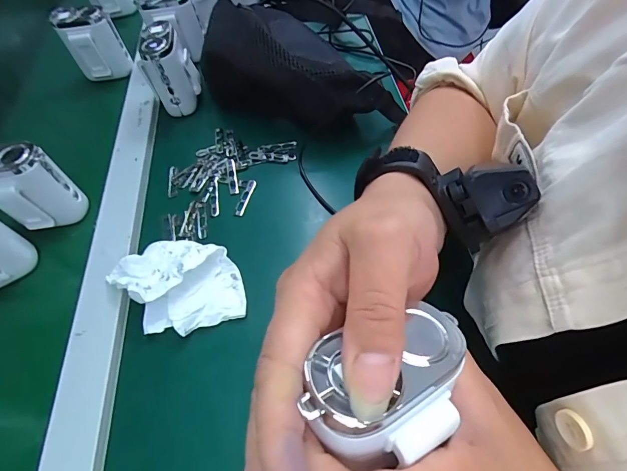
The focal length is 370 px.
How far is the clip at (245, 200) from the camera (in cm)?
37.4
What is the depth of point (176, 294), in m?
0.30
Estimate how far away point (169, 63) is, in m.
0.41
